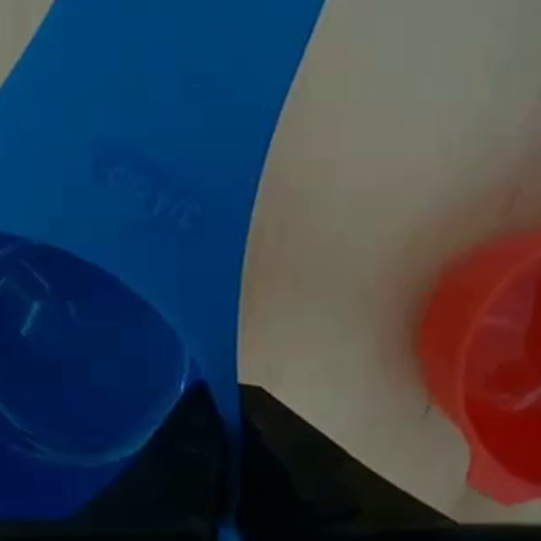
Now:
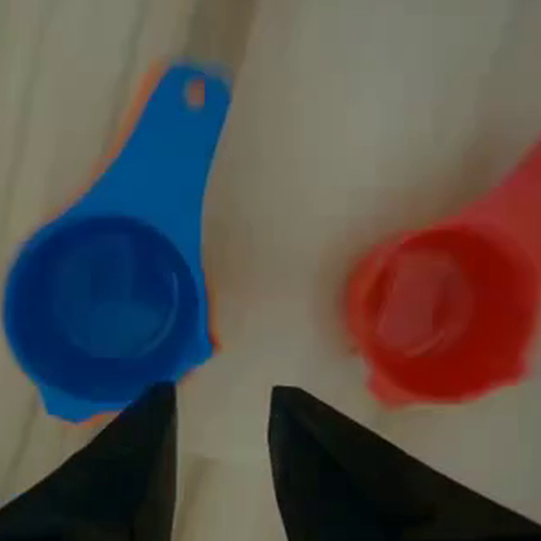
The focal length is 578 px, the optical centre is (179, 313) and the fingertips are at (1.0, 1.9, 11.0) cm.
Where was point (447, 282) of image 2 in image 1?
out of view
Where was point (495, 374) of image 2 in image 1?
out of view
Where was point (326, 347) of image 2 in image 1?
[398, 403]
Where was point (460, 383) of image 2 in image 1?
out of view
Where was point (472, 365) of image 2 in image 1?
out of view
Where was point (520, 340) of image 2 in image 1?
out of view
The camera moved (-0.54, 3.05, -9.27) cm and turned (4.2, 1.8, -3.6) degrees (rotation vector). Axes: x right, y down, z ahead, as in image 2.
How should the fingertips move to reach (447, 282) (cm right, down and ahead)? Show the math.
Same point in image 1: out of view, so can't triangulate
Estimated depth ≈ 27.4 cm
Right of the camera = (x − centre x) × depth / focal length = (447 − 179) × 27.4 / 578 = 12.7 cm
Down from the camera = (y − centre y) × depth / focal length = (282 − 313) × 27.4 / 578 = -1.5 cm
Offset = (right, down, depth) − fingertips = (12.7, -1.5, 27.4) − (1.0, 1.9, 11.0) = (11.7, -3.4, 16.4) cm
Would the fingertips close on that exact spot? no
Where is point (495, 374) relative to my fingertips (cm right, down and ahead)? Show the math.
Same point in image 1: out of view, so can't triangulate
Estimated depth ≈ 24.3 cm
Right of the camera = (x − centre x) × depth / focal length = (495 − 179) × 24.3 / 578 = 13.3 cm
Down from the camera = (y − centre y) × depth / focal length = (374 − 313) × 24.3 / 578 = 2.6 cm
Offset = (right, down, depth) − fingertips = (13.3, 2.6, 24.3) − (1.0, 1.9, 11.0) = (12.3, 0.7, 13.3) cm
Would the fingertips close on that exact spot? no
